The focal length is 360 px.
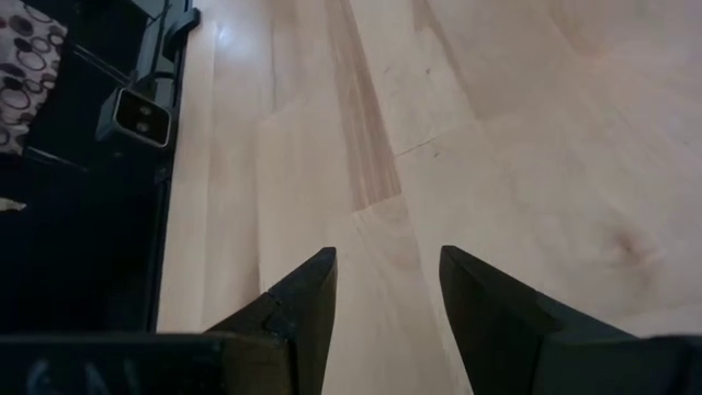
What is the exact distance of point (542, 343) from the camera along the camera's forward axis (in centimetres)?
5.7

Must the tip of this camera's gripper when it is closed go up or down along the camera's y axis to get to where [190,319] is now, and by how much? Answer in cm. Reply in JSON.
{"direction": "down", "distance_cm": 5.5}

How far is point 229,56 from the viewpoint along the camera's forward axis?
310 millimetres

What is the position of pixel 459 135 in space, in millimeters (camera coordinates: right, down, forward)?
(51, -30, 168)

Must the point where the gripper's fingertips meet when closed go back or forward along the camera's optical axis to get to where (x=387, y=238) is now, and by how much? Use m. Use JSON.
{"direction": "forward", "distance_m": 0.059}

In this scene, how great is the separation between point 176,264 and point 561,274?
0.228 meters

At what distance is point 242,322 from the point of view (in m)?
0.061

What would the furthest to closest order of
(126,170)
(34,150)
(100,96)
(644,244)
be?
1. (100,96)
2. (34,150)
3. (126,170)
4. (644,244)

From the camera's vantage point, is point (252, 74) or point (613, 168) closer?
point (613, 168)

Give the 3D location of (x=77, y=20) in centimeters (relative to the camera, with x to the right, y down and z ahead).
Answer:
(-159.7, -104.2, 204.8)

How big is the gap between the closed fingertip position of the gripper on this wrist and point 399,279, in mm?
52

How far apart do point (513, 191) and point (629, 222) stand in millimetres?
40

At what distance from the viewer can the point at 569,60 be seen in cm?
15.4

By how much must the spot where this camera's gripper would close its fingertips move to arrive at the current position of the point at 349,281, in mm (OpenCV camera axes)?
(-12, 21, 61)

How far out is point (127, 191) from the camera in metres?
0.309

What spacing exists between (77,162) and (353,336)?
2143 mm

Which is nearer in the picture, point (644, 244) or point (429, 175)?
point (644, 244)

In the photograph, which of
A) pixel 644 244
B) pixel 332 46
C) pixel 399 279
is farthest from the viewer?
pixel 332 46

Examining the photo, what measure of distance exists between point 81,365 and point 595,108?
6.80 inches

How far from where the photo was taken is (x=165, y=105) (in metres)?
0.326

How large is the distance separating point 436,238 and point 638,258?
0.231 feet

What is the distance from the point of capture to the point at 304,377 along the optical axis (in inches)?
2.65

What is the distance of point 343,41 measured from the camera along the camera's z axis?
238mm

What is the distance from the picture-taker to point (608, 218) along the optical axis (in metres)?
0.126

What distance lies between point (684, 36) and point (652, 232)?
7.9cm

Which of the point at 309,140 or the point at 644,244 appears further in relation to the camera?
the point at 309,140

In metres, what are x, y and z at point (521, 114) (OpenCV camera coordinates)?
(0.075, -0.038, 0.156)
